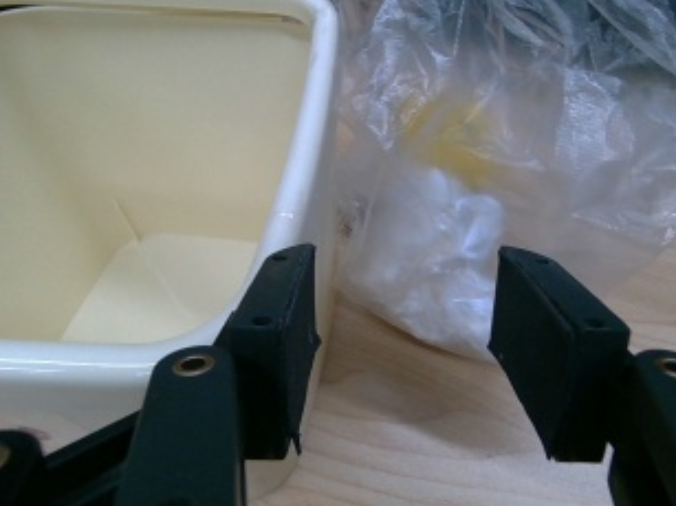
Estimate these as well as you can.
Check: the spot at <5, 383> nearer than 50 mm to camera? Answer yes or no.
no
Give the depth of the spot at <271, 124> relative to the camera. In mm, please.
228 mm
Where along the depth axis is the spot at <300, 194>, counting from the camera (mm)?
129 mm
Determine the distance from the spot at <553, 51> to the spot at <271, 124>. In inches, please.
5.0 in
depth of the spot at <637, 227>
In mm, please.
158 mm
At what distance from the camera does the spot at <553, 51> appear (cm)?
15.7 cm
